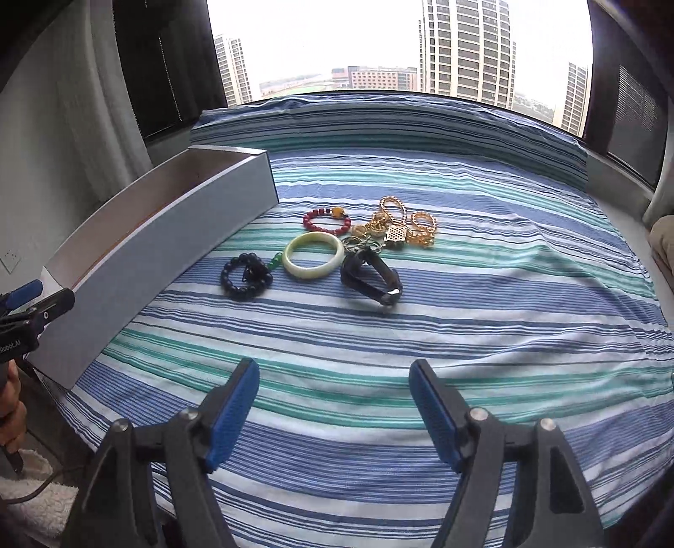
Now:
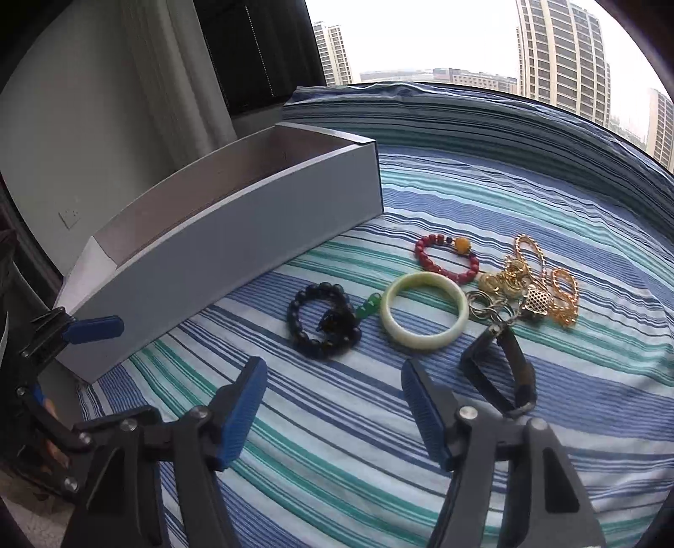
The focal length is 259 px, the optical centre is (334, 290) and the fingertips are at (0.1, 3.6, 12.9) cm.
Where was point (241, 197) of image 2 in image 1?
[168, 211]
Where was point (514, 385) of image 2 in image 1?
[387, 286]
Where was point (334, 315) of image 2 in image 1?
[251, 267]
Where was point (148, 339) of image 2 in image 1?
[116, 332]
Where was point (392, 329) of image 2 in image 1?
[292, 270]
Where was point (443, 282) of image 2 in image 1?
[324, 236]
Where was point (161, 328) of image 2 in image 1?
[126, 320]
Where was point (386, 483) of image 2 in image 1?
[312, 363]
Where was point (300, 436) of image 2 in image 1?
[245, 350]
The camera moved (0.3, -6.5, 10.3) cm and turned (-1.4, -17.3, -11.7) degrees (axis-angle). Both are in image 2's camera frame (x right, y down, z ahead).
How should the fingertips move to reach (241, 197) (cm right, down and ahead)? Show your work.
In image 1: (168, 211)
Lens distortion: too large to triangulate
Depth ≈ 22.3 cm
Right of the camera ≈ -8.8 cm
Down from the camera ≈ -8.8 cm
Offset = (right, down, depth) - fingertips = (-8.8, -8.8, 22.3) - (0.1, 3.6, 12.9) = (-8.9, -12.4, 9.4) cm
If I closed now, would that point be between the fingertips? no
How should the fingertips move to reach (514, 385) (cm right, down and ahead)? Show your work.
In image 1: (387, 286)
Lens distortion: too large to triangulate
Depth ≈ 15.7 cm
Right of the camera ≈ 14.2 cm
Down from the camera ≈ 7.4 cm
Offset = (right, down, depth) - fingertips = (14.2, 7.4, 15.7) - (0.1, 3.6, 12.9) = (14.1, 3.8, 2.8) cm
If I closed now, would that point be between the fingertips? no
